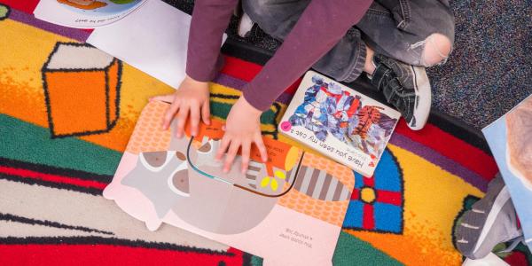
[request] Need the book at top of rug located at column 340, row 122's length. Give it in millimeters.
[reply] End to end, the book at top of rug located at column 340, row 122 spans about 187 mm.
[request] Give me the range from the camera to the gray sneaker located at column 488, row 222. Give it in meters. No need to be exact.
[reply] Along the camera's viewing axis, the gray sneaker located at column 488, row 222 is 1.05 m out.
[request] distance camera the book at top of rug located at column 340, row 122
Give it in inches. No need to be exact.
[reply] The estimated depth of the book at top of rug located at column 340, row 122 from the camera is 45 in.
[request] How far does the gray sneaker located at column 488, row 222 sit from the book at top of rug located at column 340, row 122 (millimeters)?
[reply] The vector from the book at top of rug located at column 340, row 122 to the gray sneaker located at column 488, row 222 has a length of 300 mm.
